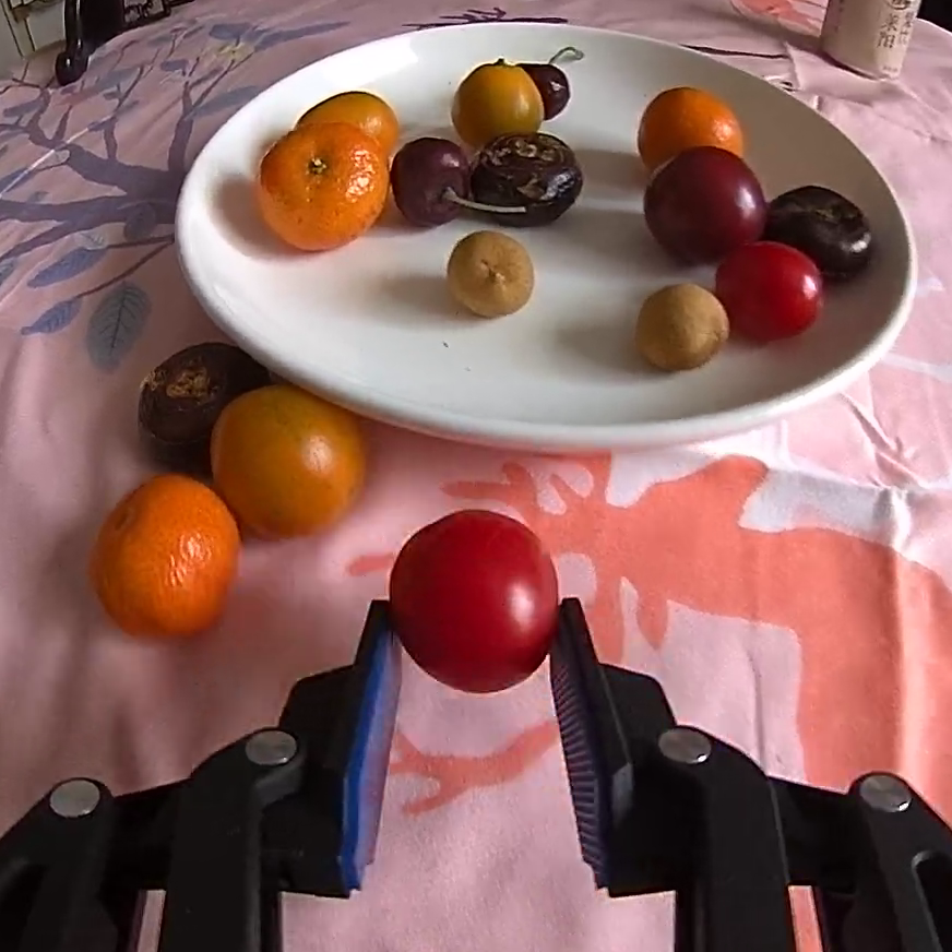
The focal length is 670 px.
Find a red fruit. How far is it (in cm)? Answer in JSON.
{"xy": [475, 615], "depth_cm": 10.6}
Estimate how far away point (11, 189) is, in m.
0.292
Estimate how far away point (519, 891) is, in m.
0.115
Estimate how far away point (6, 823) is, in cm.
11.4
